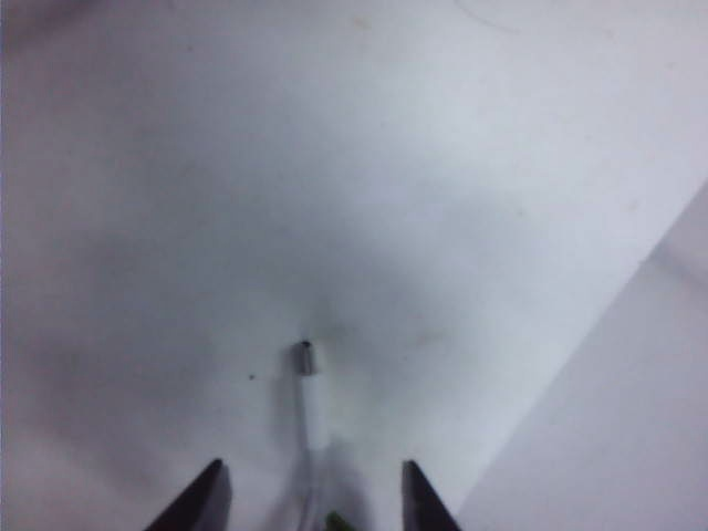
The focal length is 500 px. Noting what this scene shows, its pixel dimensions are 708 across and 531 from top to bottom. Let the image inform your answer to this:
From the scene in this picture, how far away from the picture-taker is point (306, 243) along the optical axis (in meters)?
0.118

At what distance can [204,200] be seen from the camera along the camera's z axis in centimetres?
11.4

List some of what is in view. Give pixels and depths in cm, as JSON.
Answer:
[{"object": "table", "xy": [332, 167], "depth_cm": 11.5}]

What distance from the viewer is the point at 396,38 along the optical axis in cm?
11.0

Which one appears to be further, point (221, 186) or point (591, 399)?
point (591, 399)

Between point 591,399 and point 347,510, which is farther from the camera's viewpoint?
point 591,399

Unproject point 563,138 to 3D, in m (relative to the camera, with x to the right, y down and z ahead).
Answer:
(0.047, -0.030, 0.118)

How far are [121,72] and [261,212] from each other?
41 millimetres

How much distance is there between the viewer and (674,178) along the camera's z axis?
12.2cm

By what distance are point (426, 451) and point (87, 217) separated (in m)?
0.099

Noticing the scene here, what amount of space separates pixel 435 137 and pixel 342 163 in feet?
0.073

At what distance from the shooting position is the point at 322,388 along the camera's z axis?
12.5 centimetres

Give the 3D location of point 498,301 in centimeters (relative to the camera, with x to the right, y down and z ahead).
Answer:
(3.3, 0.9, 12.4)

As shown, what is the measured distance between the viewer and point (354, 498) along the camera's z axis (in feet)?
0.432

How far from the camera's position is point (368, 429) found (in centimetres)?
12.8

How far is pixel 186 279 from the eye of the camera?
11.7 centimetres

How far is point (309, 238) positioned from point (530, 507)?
0.158 meters

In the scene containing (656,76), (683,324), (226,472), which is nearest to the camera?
(226,472)
